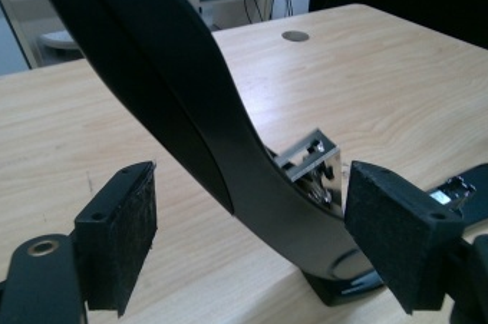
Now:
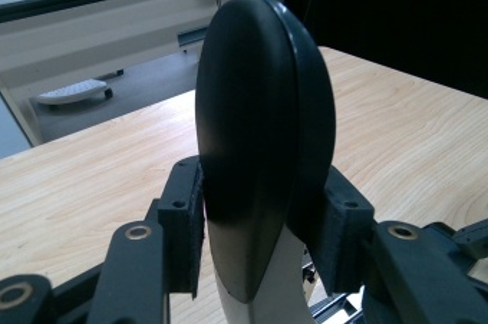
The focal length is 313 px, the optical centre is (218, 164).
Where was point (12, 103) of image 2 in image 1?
[21, 36]
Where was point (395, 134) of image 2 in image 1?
[440, 87]
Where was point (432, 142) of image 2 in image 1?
[478, 98]
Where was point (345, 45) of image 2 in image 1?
hidden
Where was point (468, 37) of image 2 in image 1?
out of view
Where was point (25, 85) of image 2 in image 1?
[37, 20]
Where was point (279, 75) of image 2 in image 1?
moved
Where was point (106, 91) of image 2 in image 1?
hidden
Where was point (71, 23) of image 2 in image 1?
out of view
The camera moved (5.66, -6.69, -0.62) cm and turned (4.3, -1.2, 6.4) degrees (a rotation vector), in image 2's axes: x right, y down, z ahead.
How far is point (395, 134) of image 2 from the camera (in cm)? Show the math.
Match in image 1: (440, 87)
Lens distortion: small
With the camera's turn undone = (440, 87) rotated by (-4.3, 1.2, -6.4) degrees = (437, 86)
Disparity in y = 86 - 134 = -48 px
Pixels from centre = 86 - 164 = -78 px
Depth = (focal length * move down - pixels from centre * move ahead) / disparity = (313 * (-6.69) - (-78) * (-0.62)) / (-48) = (-2093.97 - 48.36) / (-48) = -2142.33 / (-48) = 44.6 cm
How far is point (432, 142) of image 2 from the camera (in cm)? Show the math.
Match in image 1: (478, 98)
Lens distortion: small
With the camera's turn undone = (478, 98) rotated by (-4.3, 1.2, -6.4) degrees = (477, 92)
Disparity in y = 92 - 142 = -50 px
Pixels from centre = 92 - 164 = -72 px
Depth = (focal length * move down - pixels from centre * move ahead) / disparity = (313 * (-6.69) - (-72) * (-0.62)) / (-50) = (-2093.97 - 44.64) / (-50) = -2138.61 / (-50) = 42.8 cm
